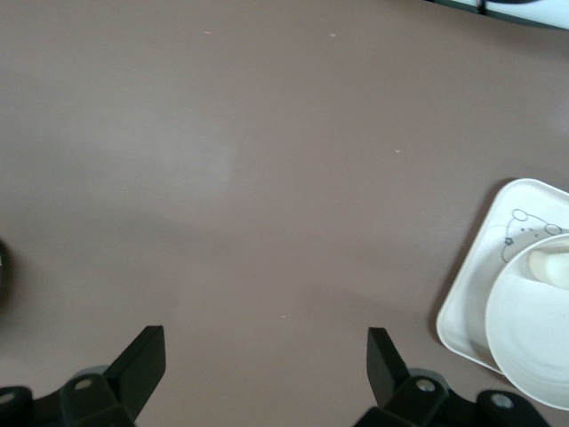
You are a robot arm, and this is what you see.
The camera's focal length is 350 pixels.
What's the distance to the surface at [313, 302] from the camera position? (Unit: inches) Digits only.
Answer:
16.7
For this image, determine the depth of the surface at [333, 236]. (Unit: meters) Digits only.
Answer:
0.421
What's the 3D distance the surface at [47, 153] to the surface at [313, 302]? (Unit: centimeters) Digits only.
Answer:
39.3
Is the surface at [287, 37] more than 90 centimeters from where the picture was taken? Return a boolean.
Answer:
False
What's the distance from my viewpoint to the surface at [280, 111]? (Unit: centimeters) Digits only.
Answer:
42.0
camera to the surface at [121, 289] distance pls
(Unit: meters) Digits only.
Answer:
0.443
